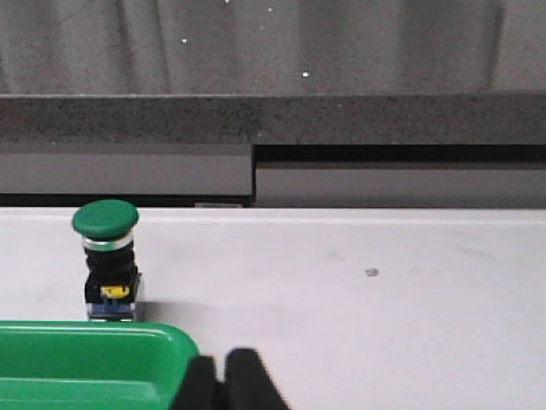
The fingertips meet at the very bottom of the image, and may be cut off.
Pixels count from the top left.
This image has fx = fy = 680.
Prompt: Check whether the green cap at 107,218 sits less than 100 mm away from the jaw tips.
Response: No

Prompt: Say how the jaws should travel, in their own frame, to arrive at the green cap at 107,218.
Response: 67 mm to the left, 67 mm down, 267 mm forward

